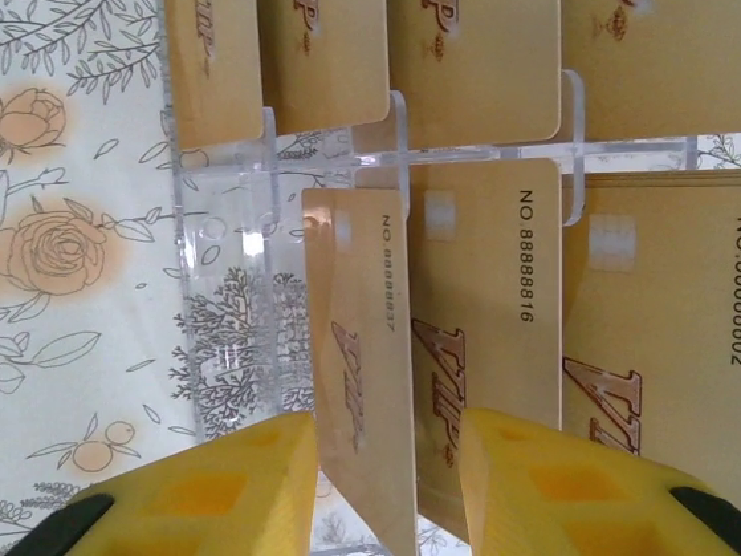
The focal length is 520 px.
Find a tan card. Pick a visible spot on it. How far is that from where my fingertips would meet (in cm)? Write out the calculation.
Where the fingertips would meet: at (389, 434), depth ≈ 9.3 cm
Tan card: at (357, 271), depth ≈ 11.9 cm
Forward = object depth - fingertip depth = 11.9 - 9.3 = 2.6 cm
Right of the fingertips ≈ -0.7 cm
Down from the fingertips ≈ -2.8 cm
Straight-line distance = √(forward² + right² + down²) = √(2.6² + (-0.7)² + (-2.8)²) = 3.9 cm
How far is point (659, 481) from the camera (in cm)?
6.5
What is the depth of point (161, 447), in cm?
17.1
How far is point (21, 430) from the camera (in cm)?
16.1
